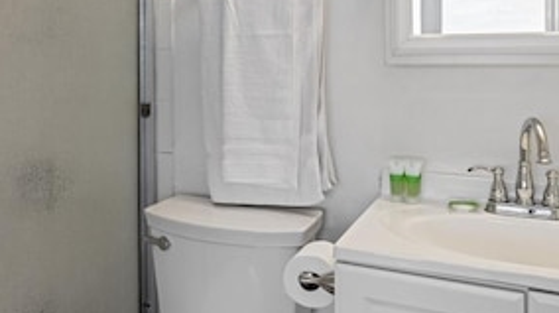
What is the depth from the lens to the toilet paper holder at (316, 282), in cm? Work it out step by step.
Edges: (298, 282), (335, 282)
True size across the view ≈ 7.7 cm
Size in the image = 335 - 298 = 37 px
Focal length ≈ 600 px
Distance = focal length * true size / size in the image = 600 * 7.7 / 37 = 124.9 cm
